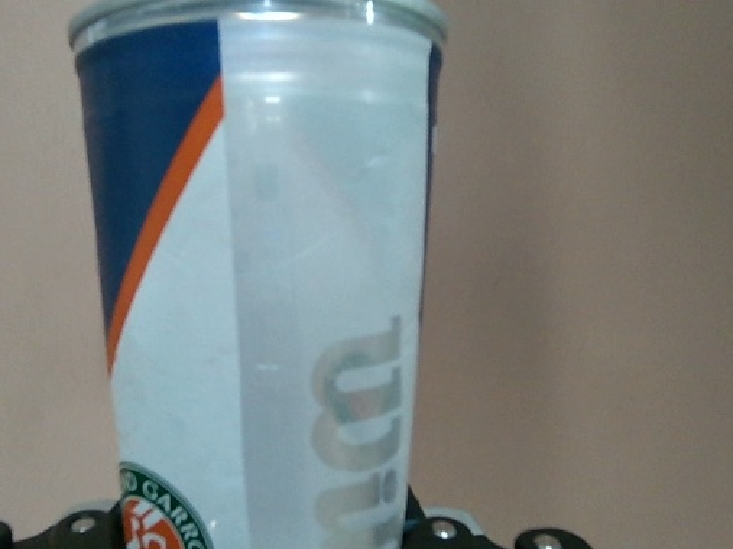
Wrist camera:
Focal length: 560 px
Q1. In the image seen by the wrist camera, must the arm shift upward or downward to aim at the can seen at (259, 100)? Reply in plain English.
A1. Move the hand up.

